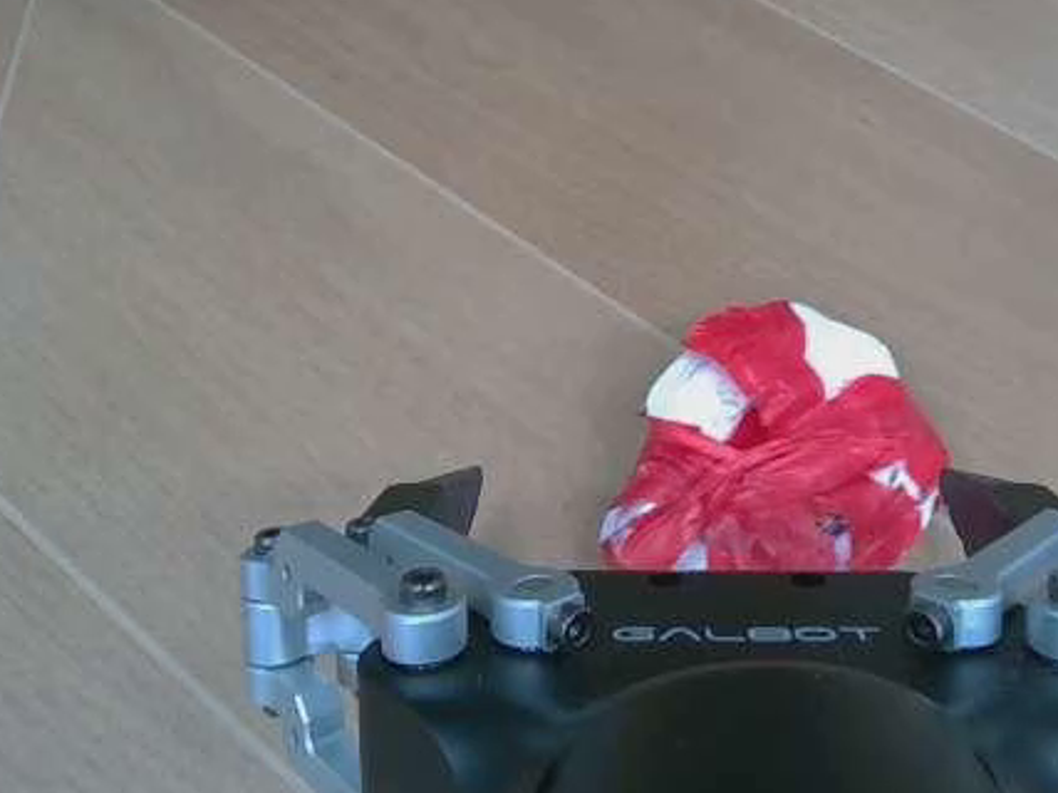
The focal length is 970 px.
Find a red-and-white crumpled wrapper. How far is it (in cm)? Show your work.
Pixel: (776, 452)
Opposite edges: (645, 436), (940, 436)
Size in the image = 940 - 645 = 295 px
Actual size ≈ 7.4 cm
Depth = focal length × actual size / size in the image = 970 × 7.4 / 295 = 24.3 cm
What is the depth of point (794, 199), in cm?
31.4
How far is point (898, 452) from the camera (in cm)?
23.3
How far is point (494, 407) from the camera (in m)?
0.267
